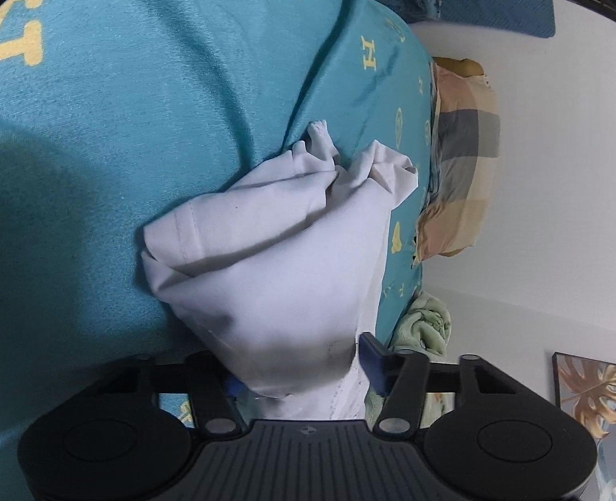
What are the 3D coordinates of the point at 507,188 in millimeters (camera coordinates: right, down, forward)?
(845, -279, 1034)

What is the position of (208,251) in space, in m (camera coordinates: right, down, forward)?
(-0.036, 0.000, 0.105)

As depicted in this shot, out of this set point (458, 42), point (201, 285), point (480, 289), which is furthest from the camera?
point (480, 289)

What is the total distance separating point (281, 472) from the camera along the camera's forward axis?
44mm

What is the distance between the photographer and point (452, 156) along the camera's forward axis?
846 millimetres

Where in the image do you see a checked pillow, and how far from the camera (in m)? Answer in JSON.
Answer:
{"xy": [461, 158], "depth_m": 0.858}

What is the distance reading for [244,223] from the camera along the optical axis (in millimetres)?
115

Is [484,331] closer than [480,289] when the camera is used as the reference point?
Yes

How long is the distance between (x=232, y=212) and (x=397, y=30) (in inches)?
18.13

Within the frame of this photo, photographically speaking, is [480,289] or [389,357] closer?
[389,357]

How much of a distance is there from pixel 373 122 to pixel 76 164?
29.8 centimetres

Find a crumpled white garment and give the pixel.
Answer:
[274, 250]

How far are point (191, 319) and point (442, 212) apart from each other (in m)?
1.015

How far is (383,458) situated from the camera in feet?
0.156

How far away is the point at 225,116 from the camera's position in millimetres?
124

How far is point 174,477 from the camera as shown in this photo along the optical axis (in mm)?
39

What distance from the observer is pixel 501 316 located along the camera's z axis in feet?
3.996

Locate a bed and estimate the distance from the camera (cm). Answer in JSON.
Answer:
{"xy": [107, 158], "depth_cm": 8.0}

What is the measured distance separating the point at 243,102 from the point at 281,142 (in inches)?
1.64

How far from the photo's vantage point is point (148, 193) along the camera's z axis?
3.87 inches
